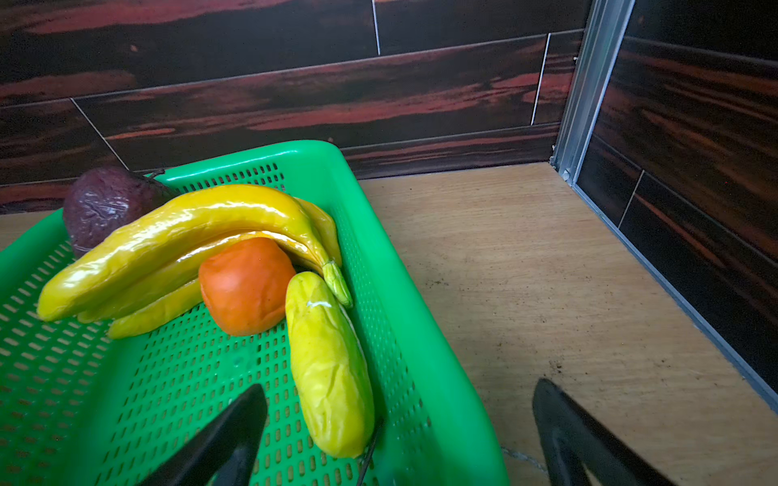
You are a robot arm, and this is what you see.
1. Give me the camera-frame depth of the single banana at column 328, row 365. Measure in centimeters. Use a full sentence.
Looking through the camera, the single banana at column 328, row 365 is about 15.2 cm away.
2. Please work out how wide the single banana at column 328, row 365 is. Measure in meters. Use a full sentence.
The breadth of the single banana at column 328, row 365 is about 0.042 m.
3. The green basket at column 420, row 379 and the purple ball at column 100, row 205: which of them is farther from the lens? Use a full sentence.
Out of the green basket at column 420, row 379 and the purple ball at column 100, row 205, the one further from the camera is the purple ball.
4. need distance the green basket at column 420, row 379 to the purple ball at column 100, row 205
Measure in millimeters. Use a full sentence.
Going straight from the green basket at column 420, row 379 to the purple ball at column 100, row 205 covers 263 mm.
